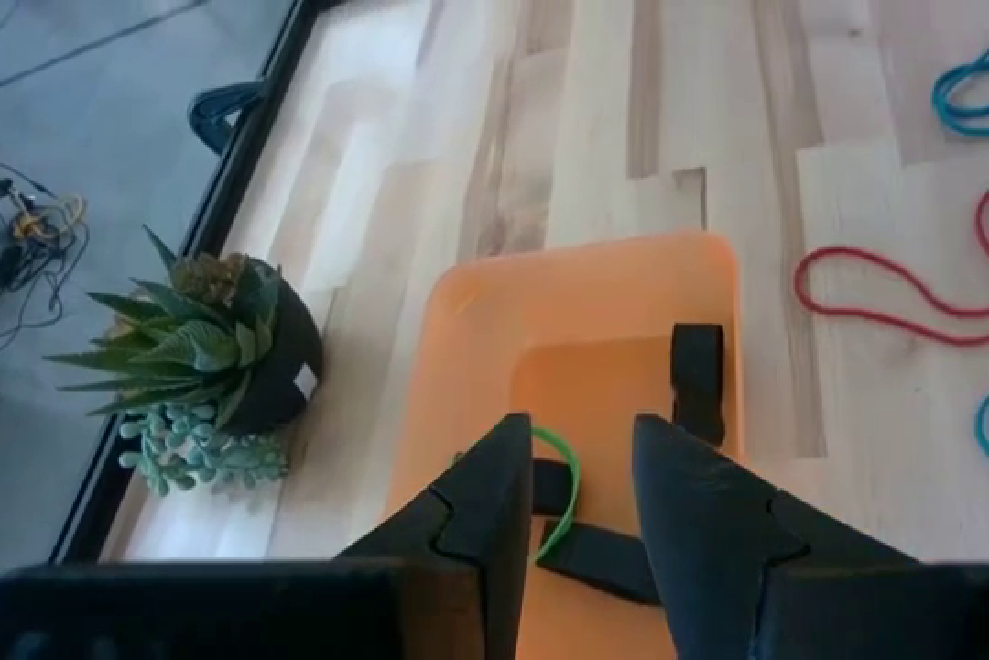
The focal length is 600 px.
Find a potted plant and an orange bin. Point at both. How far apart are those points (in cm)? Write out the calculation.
Potted plant: at (207, 351), depth ≈ 25.7 cm
Orange bin: at (550, 321), depth ≈ 28.4 cm
Offset across the image ≈ 15.1 cm
Depth offset = 28.4 - 25.7 = 2.7 cm
Straight-line distance = sqrt(offset across the image^2 + depth offset^2) = sqrt(15.1^2 + 2.7^2) = 15.3 cm
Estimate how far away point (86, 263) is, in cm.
224.7
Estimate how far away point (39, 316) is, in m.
2.213
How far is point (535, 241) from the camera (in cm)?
33.4
